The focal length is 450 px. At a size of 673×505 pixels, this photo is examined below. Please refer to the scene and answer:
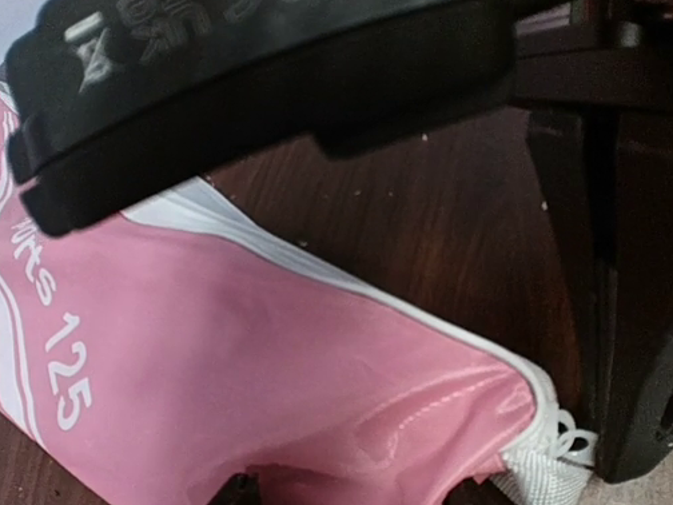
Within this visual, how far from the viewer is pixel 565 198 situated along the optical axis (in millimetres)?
73

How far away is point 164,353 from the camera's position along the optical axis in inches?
5.41

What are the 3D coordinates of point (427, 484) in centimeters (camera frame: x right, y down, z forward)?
(1.9, 4.8, 8.3)

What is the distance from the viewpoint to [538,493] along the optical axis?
78 mm

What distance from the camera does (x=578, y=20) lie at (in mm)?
59

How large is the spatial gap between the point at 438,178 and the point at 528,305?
58 mm

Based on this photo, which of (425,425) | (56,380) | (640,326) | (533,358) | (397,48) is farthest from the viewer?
(56,380)

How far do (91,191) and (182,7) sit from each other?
0.054 ft

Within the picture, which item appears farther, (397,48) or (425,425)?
(425,425)

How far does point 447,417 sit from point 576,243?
0.04 m

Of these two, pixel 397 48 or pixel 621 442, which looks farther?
pixel 621 442

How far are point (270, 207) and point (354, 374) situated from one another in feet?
0.29

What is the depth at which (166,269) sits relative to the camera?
15.2 cm

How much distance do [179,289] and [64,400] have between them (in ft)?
0.21

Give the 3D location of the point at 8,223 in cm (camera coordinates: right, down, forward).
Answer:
(-18.2, -1.7, 20.4)

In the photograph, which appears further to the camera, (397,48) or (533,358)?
(533,358)

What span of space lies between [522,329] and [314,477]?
2.86 inches

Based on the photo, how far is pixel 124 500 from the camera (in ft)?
0.39

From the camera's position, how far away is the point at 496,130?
0.544 feet

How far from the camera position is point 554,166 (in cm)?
7.3

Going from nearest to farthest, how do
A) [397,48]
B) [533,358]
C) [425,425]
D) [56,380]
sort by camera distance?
[397,48] < [425,425] < [533,358] < [56,380]

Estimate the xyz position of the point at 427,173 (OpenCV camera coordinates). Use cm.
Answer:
(3.4, -3.0, 16.3)

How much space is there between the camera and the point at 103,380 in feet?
0.46
